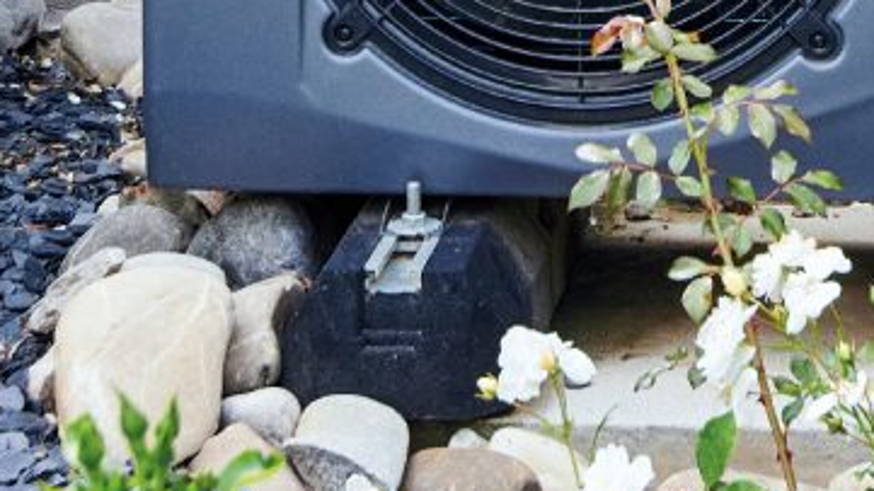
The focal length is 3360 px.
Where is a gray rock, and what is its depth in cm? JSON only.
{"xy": [146, 349], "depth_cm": 220.7}
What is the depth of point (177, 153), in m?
2.37
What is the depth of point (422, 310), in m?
2.27
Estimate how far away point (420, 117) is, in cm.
235.8
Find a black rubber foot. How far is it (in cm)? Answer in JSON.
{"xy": [427, 305], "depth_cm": 227.1}
